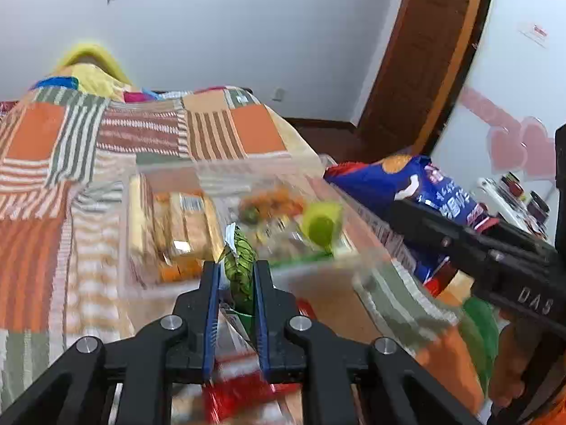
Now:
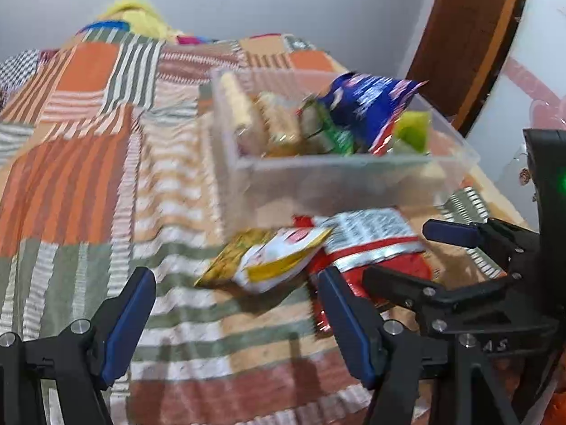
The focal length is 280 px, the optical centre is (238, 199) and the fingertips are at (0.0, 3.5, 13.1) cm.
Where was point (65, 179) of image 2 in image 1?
[11, 265]
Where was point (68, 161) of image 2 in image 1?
[13, 246]
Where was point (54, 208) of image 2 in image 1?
[3, 295]
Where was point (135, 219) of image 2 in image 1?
[66, 313]
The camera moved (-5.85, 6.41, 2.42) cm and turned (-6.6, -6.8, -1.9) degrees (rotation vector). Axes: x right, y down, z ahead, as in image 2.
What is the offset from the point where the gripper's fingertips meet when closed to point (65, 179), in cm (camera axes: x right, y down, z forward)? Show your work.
In image 1: (11, 265)
Lens distortion: too large to triangulate
Depth by eye: about 25.3 cm
Right of the camera: about -18.2 cm
Down from the camera: about -2.1 cm
Offset = (right, down, depth) - fingertips = (-18.2, -2.1, 25.3) - (0.0, 3.5, 13.1) = (-18.2, -5.6, 12.2) cm
Is that point where the fingertips would close? no
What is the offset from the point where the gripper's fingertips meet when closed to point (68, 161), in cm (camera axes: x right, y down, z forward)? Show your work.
In image 1: (13, 246)
Lens distortion: too large to triangulate
Depth by eye: about 27.5 cm
Right of the camera: about -19.5 cm
Down from the camera: about -4.4 cm
Offset = (right, down, depth) - fingertips = (-19.5, -4.4, 27.5) - (0.0, 3.5, 13.1) = (-19.5, -7.9, 14.4) cm
Is that point where the fingertips would close? no
